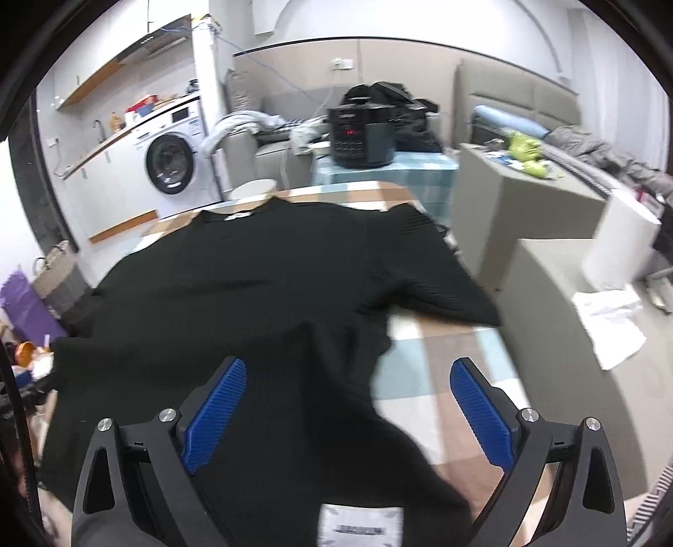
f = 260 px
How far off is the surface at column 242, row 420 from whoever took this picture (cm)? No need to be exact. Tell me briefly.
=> Its depth is about 19 cm.
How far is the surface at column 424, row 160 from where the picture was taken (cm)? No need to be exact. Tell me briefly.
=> 103 cm, roughly.
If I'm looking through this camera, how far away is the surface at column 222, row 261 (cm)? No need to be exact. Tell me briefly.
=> Its depth is about 35 cm.
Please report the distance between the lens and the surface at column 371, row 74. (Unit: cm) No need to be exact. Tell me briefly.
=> 180 cm, roughly.
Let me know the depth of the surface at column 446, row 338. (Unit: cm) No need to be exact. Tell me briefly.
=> That's 25 cm.
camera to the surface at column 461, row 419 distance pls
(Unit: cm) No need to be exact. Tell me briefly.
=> It's 19 cm away.
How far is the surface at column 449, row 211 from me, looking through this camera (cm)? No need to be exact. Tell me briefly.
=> Close to 107 cm.
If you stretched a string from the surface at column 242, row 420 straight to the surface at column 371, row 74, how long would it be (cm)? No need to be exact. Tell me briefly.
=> The distance is about 268 cm.
